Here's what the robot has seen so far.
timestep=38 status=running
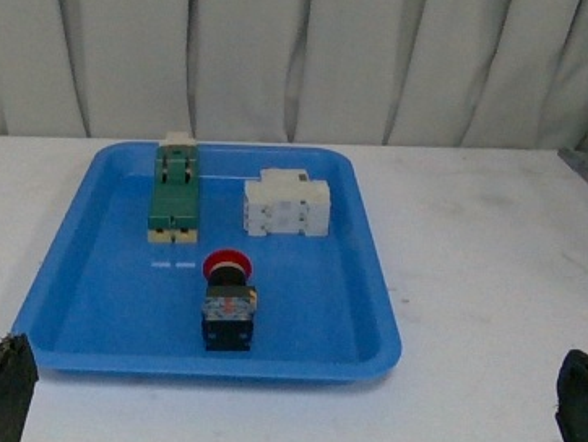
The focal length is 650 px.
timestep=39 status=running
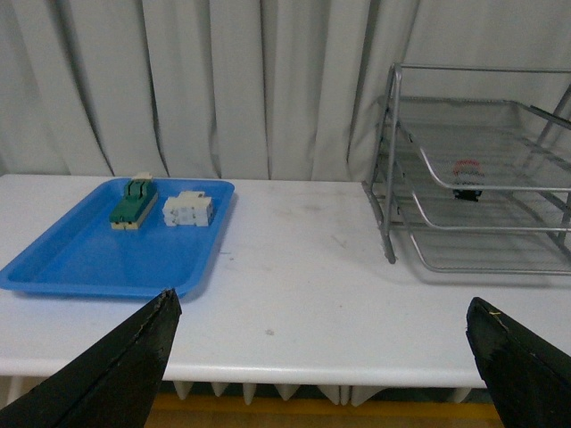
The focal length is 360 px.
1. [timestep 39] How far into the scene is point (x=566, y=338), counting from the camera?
42.6 centimetres
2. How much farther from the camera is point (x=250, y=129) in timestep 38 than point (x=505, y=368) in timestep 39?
67.9 centimetres
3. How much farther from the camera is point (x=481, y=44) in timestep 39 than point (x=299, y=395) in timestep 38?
16.4 centimetres
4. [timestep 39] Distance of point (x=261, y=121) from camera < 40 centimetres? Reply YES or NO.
NO
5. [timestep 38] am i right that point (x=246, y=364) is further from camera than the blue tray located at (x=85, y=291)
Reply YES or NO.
NO
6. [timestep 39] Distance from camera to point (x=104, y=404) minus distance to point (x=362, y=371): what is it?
-31.5 centimetres
